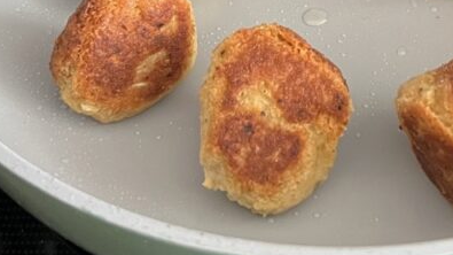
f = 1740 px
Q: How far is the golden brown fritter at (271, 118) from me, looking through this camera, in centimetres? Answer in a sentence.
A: The camera is 49.4 cm from the golden brown fritter at (271, 118).
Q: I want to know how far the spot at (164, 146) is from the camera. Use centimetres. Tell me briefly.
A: 51.1 cm, roughly.
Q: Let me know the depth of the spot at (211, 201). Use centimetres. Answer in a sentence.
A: The camera is 49.5 cm from the spot at (211, 201).
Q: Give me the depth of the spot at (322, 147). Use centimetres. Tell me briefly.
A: Maybe 49.6 cm.
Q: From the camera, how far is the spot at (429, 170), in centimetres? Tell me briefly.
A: Somewhere near 49.6 cm.
